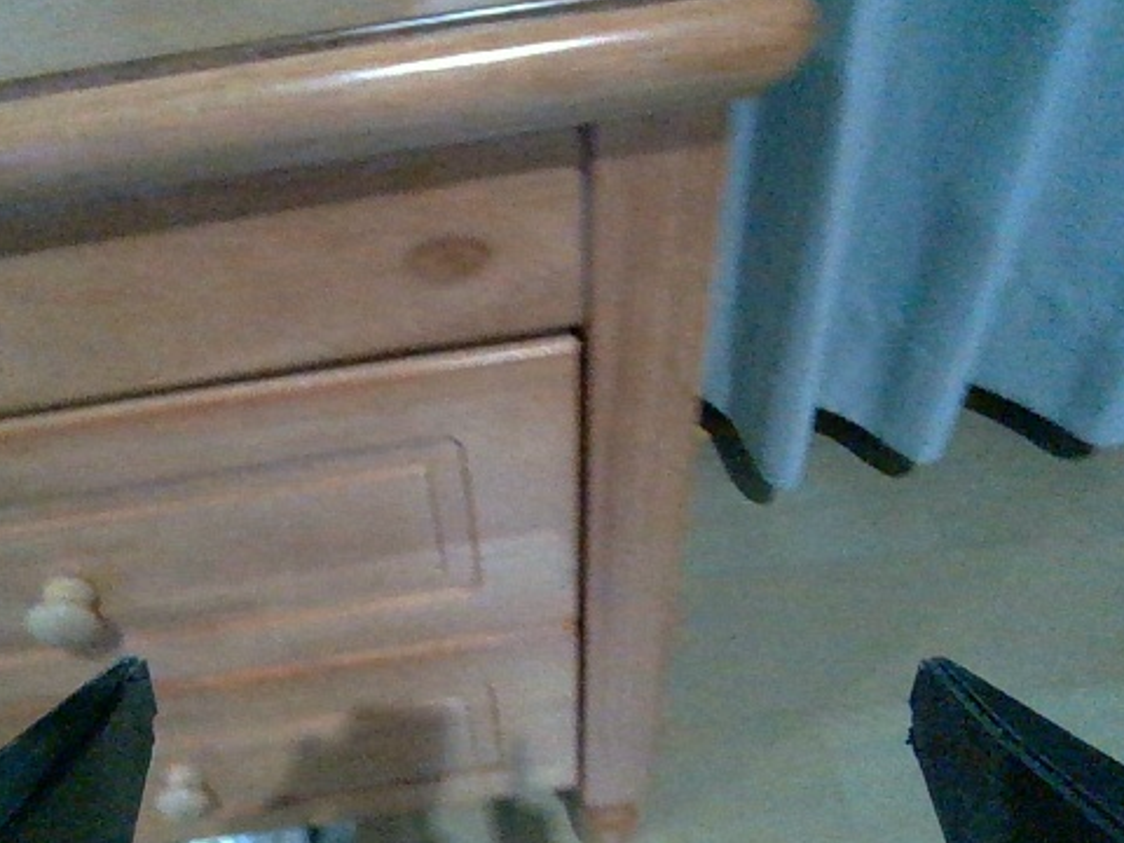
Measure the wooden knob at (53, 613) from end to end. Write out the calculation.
Physical span ≈ 2.6 cm
Opposite edges: (26, 613), (99, 613)
Span in pixels = 99 − 26 = 73 px
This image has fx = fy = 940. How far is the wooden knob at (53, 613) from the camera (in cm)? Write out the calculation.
Distance = focal length × physical span / span in pixels = 940 × 2.6 / 73 = 33.5 cm
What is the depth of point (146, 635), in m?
0.38
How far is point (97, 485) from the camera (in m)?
0.32
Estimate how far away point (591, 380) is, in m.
0.32
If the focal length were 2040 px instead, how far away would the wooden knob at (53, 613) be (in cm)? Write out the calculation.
Distance = focal length × physical span / span in pixels = 2040 × 2.6 / 73 = 72.7 cm
